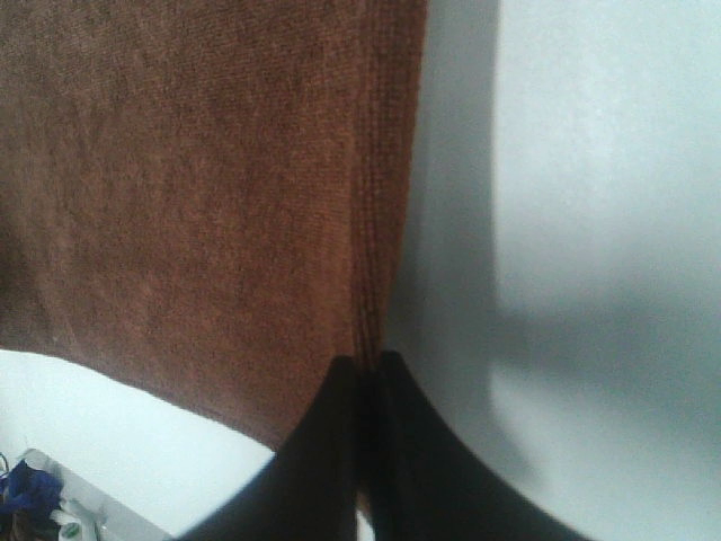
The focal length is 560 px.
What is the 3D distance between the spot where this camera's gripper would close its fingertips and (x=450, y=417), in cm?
3.7

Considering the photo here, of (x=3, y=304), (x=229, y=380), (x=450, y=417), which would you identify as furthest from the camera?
(x=3, y=304)

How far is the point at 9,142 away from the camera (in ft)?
0.80

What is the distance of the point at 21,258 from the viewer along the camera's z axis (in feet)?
0.87

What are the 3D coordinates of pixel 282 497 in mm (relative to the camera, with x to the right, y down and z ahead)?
(-10, 30, 69)

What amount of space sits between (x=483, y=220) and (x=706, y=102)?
0.05 m

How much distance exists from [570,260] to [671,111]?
0.03 m

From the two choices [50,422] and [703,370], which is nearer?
[703,370]

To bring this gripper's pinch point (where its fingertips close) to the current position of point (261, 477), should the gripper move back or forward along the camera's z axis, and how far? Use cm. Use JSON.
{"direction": "back", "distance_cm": 4.5}

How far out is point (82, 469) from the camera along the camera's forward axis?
30.4cm

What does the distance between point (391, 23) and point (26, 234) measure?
0.21 meters

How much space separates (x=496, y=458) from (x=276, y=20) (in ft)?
0.40

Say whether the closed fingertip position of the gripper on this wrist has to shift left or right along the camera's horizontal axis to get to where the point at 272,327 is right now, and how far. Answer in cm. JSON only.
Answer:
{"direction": "left", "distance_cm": 2.7}

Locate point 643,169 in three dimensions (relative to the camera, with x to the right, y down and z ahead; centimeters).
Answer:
(5.2, -1.5, 10.5)

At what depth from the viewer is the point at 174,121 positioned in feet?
0.57

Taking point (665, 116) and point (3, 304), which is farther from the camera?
point (3, 304)

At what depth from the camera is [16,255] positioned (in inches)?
10.48

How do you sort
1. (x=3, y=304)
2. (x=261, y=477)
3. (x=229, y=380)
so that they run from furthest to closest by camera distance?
(x=3, y=304) → (x=229, y=380) → (x=261, y=477)

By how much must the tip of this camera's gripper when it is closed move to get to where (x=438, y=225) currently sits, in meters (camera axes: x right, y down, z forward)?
(0.018, -0.037, 0.014)

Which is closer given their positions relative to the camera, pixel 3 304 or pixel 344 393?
pixel 344 393

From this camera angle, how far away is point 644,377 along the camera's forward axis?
114 mm

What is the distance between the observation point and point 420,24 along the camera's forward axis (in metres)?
0.12

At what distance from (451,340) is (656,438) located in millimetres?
48

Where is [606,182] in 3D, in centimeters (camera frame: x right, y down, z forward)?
(4.7, -1.3, 10.9)

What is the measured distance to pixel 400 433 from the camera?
85mm

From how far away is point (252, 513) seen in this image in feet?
0.22

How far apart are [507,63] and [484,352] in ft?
0.21
